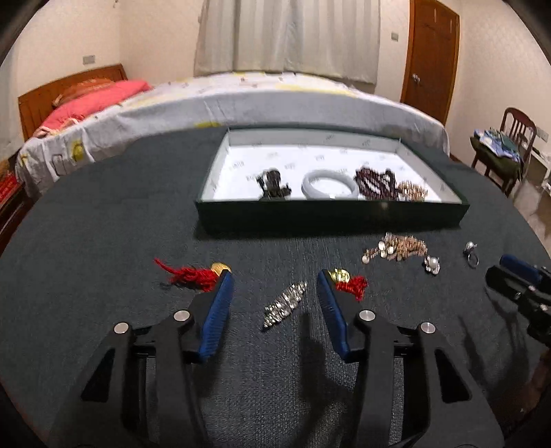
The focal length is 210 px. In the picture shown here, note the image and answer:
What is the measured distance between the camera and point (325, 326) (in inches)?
5.15

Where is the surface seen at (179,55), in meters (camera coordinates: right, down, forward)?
(-0.895, -1.557, 1.364)

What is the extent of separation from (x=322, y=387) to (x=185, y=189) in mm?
250

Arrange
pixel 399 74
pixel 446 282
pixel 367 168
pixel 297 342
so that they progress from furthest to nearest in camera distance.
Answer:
pixel 399 74
pixel 367 168
pixel 446 282
pixel 297 342

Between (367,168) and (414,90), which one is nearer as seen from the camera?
(367,168)

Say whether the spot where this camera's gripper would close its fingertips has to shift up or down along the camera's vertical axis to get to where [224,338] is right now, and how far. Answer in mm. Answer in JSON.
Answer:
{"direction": "down", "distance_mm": 41}

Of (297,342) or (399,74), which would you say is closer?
(297,342)

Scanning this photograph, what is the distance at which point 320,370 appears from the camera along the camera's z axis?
10.7 cm

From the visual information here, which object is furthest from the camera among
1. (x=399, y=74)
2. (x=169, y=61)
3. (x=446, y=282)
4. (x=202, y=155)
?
(x=399, y=74)

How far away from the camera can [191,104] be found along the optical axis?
0.51 metres

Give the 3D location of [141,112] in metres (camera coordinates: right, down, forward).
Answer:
(-0.420, -0.342, 0.499)

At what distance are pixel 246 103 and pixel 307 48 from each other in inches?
58.35

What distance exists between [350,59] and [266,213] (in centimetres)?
202.9

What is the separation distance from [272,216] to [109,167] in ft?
1.17

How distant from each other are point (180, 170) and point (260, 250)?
193 mm

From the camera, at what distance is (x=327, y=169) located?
29.0 cm

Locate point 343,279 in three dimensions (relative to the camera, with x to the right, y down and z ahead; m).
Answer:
(0.051, 0.043, 0.152)

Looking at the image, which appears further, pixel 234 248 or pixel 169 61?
pixel 169 61

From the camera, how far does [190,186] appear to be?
25.1cm

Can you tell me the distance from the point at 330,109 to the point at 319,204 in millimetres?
480

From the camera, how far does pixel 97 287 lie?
0.446 ft

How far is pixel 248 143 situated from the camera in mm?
342

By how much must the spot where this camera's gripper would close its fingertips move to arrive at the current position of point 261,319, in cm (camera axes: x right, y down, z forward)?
(-0.9, 3.1, 0.4)

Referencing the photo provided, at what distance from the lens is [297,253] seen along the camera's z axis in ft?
0.59

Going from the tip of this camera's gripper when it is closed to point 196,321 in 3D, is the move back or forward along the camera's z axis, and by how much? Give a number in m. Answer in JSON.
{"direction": "back", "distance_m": 0.058}

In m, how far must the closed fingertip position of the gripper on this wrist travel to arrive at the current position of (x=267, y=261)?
0.04

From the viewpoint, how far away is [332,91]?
54.8cm
